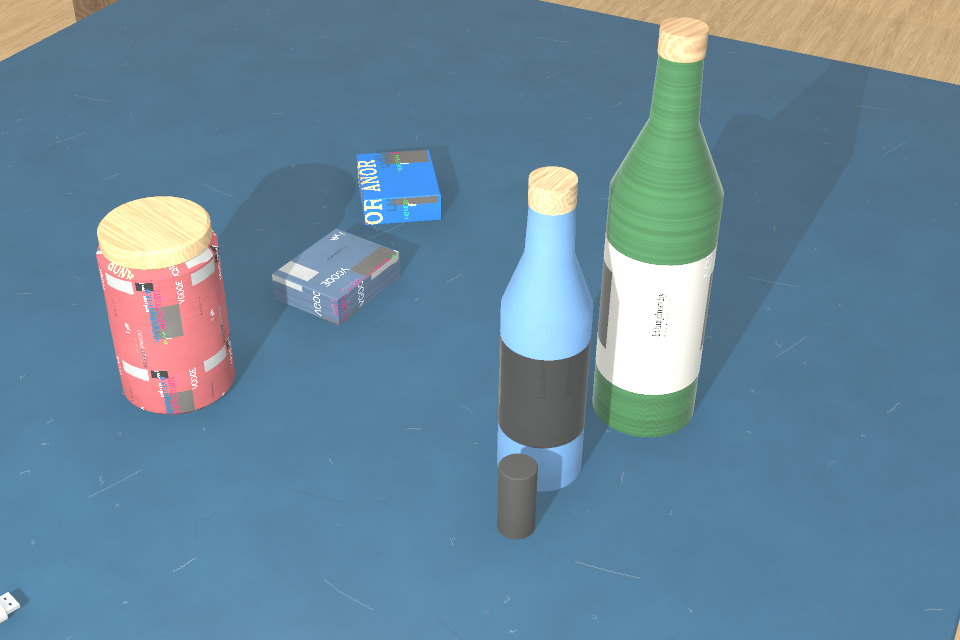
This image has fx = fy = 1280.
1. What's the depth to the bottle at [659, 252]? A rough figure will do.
About 84 cm
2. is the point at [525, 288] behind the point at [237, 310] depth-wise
Nope
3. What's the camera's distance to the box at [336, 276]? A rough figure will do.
About 105 cm
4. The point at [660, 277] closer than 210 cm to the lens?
Yep
